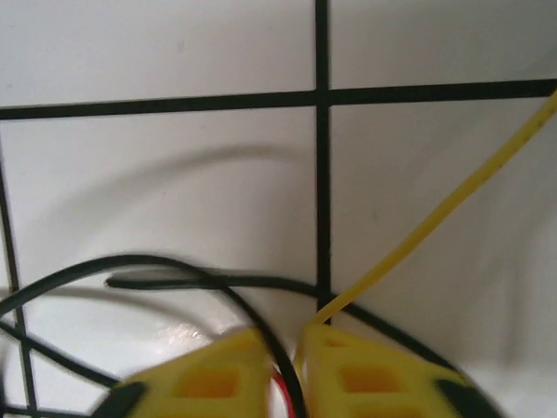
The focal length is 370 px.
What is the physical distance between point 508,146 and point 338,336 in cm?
5.9

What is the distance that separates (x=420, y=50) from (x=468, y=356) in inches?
3.11

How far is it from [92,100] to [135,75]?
0.049 feet

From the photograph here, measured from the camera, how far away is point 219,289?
0.11 meters

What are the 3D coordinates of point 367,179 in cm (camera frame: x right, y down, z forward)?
(2.3, -0.7, 9.4)

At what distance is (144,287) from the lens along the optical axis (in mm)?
110

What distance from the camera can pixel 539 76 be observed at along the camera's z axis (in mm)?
83

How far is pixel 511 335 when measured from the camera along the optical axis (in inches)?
3.69

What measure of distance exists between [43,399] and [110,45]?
4.62 inches

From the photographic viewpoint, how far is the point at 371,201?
0.309ft

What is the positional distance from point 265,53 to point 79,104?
5.5cm

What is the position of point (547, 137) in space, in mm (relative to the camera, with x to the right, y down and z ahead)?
(63, -17, 85)

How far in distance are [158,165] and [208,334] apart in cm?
5.1

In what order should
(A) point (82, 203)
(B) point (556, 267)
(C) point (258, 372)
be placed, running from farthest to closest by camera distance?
(A) point (82, 203) > (B) point (556, 267) > (C) point (258, 372)

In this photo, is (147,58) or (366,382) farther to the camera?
(147,58)

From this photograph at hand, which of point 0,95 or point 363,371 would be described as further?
point 0,95

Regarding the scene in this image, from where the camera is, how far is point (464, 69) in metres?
0.09

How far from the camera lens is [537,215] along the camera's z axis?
0.288ft

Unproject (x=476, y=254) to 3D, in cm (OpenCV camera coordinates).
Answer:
(5.0, 1.1, 9.2)

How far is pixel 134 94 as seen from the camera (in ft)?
0.33

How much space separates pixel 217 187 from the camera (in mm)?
101

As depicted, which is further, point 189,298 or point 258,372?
point 189,298

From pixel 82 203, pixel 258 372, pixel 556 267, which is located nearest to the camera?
pixel 258 372
